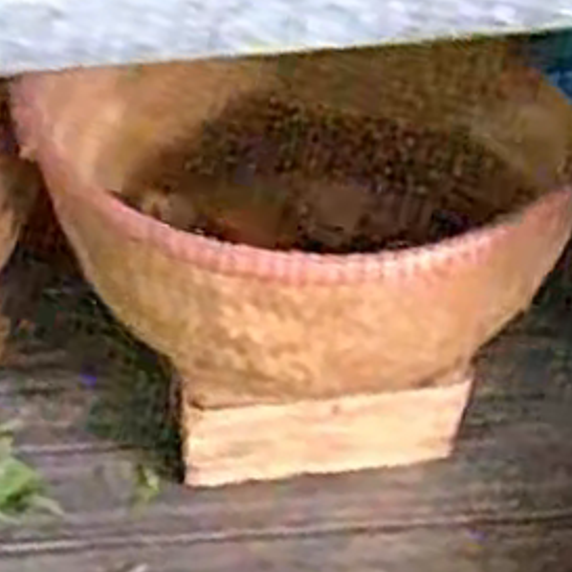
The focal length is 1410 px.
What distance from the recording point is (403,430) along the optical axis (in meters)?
0.74

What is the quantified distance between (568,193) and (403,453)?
0.19 m

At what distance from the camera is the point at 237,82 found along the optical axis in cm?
71.2

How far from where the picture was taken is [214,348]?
2.021ft

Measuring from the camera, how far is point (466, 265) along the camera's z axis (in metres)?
0.57

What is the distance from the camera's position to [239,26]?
0.27 m

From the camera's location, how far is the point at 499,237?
584 mm

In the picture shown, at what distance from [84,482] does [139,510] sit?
1.33 inches

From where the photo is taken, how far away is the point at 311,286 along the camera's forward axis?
1.856 ft

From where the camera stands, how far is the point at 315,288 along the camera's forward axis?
1.857 feet

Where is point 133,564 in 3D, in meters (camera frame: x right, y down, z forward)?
(-0.077, 0.140, 0.699)

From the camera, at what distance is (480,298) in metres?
0.60

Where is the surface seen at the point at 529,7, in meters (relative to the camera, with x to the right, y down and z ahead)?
(0.045, -0.052, 0.275)

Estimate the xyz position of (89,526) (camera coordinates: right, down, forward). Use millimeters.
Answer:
(-101, 123, 714)

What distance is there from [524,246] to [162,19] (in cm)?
35.7
